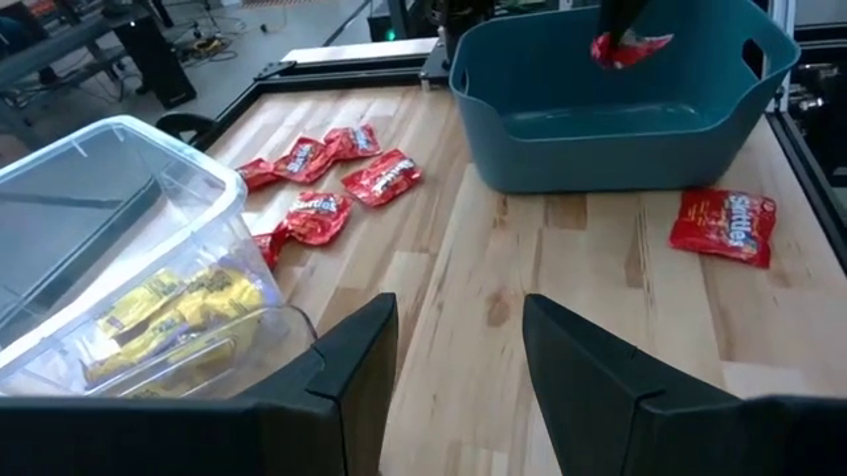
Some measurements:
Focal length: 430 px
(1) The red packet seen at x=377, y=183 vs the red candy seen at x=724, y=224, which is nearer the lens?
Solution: Going with the red candy.
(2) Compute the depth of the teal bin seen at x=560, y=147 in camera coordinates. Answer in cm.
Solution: Close to 38.0 centimetres.
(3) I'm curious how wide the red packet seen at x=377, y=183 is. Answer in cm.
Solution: The red packet seen at x=377, y=183: about 7.8 centimetres.
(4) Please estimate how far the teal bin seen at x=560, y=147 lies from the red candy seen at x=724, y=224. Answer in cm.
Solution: ~15.3 centimetres
